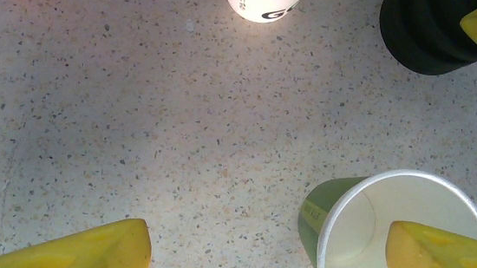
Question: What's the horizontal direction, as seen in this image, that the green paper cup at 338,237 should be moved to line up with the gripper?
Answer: Left.

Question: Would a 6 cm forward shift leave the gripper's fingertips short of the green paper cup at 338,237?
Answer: Yes.

